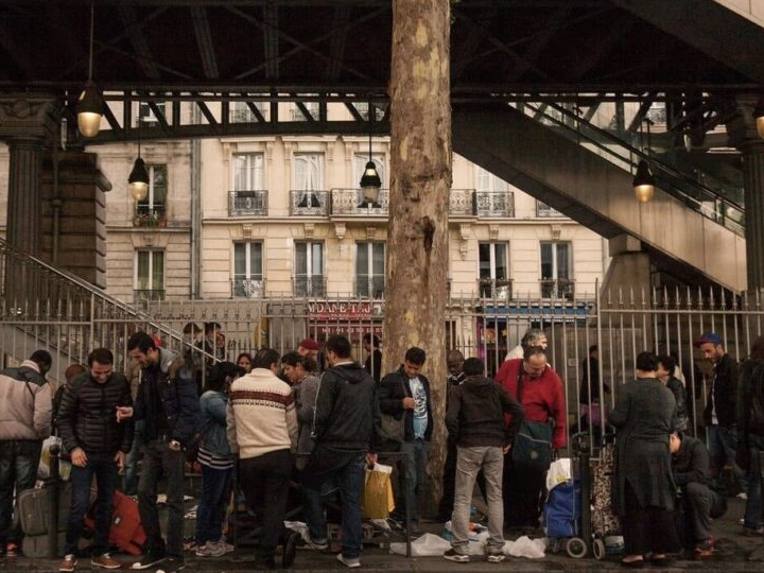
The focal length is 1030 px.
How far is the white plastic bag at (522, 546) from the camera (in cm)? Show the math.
Opposite edges: (504, 544), (545, 549)
True size: about 36.1 cm
Apparent size = sqrt((545 - 504)^2 + (549 - 544)^2) = 41 px
Depth = focal length * true size / apparent size = 1030 * 36.1 / 41 = 906.9 cm
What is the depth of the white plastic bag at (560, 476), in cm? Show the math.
Opposite edges: (569, 457), (547, 491)
True size: about 34.4 cm
Apparent size = sqrt((569 - 547)^2 + (491 - 457)^2) = 40 px
Depth = focal length * true size / apparent size = 1030 * 34.4 / 40 = 885.8 cm
